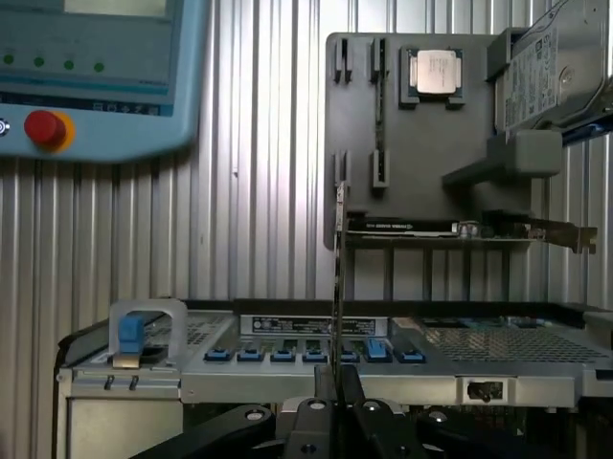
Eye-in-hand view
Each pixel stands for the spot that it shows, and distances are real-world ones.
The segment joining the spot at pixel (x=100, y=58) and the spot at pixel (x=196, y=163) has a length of 5.1 in.
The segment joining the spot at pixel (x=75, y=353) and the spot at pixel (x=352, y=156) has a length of 11.1 in.
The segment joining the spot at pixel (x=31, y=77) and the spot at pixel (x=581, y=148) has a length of 21.5 in.
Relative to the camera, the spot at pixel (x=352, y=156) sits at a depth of 14.8 in.
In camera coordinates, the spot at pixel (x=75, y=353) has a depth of 8.7 in.
